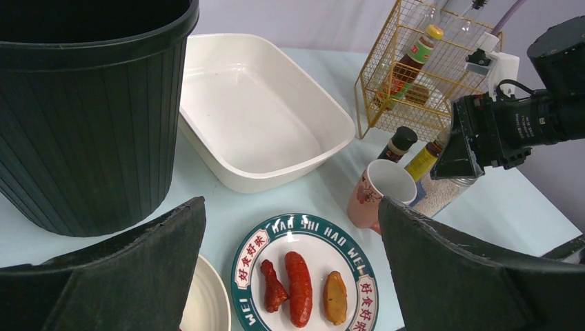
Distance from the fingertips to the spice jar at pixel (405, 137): 42.8 cm.
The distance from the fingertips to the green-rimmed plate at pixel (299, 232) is 30.5 cm.
